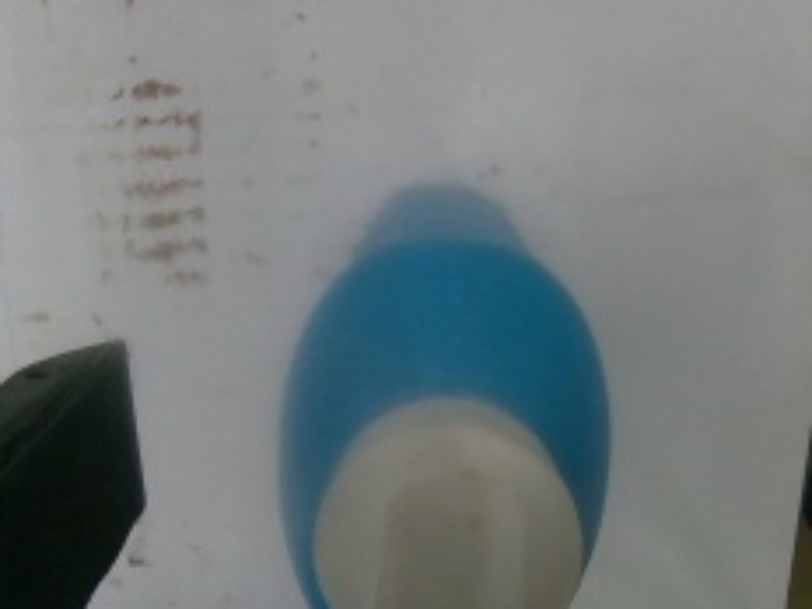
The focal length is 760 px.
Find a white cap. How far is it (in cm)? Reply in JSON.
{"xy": [449, 558], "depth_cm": 8.2}
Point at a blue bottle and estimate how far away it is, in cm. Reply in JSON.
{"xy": [442, 407], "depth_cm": 9.6}
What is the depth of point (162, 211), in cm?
27.0
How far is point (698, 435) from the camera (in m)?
0.282
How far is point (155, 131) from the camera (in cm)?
26.4
